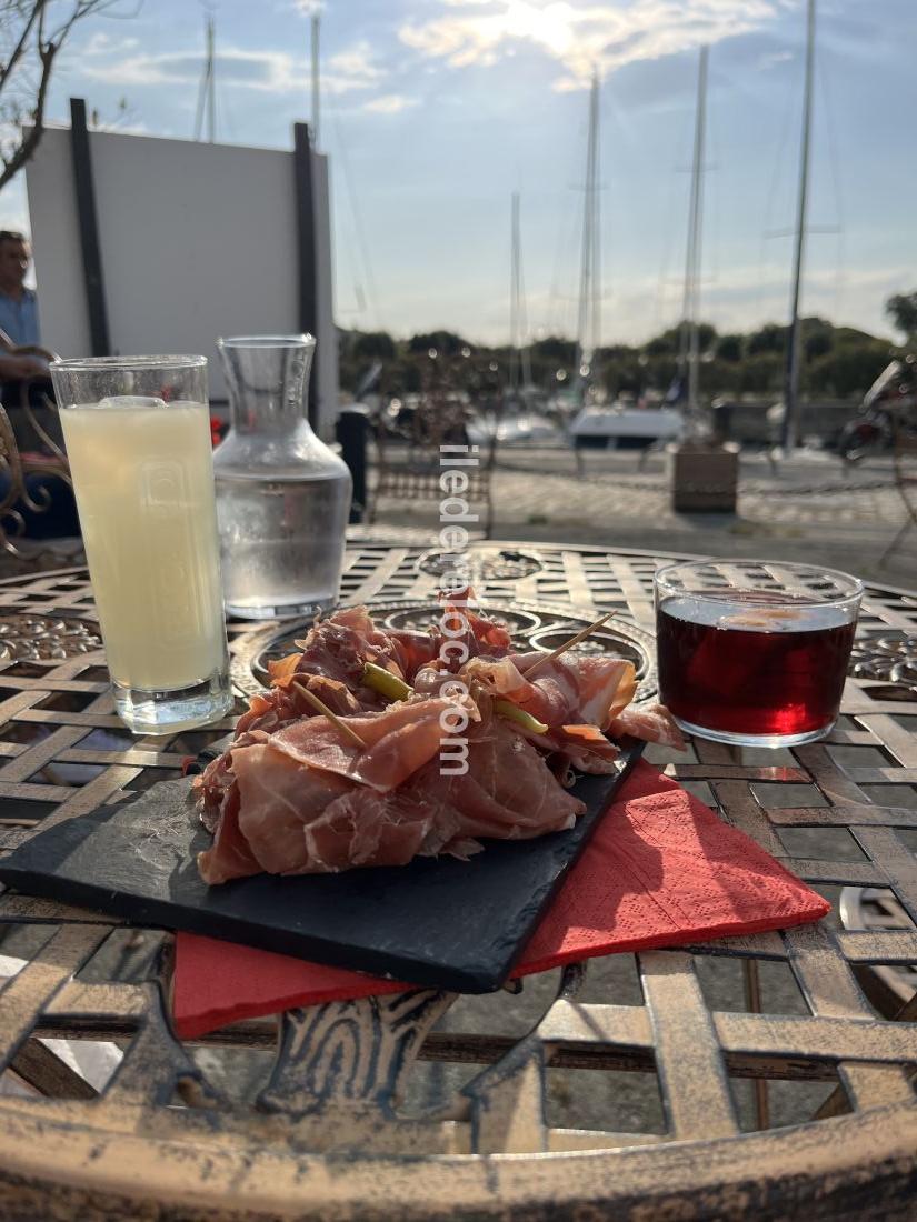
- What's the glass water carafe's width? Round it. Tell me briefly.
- Something like 7 cm.
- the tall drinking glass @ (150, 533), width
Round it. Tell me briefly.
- Maybe 5 cm.
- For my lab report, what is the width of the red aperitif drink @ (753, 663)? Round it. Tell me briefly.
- Around 7 cm across.
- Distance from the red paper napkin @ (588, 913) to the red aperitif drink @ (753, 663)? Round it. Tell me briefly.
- 15 cm or so.
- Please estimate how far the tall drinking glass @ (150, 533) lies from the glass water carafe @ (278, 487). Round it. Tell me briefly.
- Best guess: 15 cm.
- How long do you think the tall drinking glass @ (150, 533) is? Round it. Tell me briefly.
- It measures roughly 15 cm.
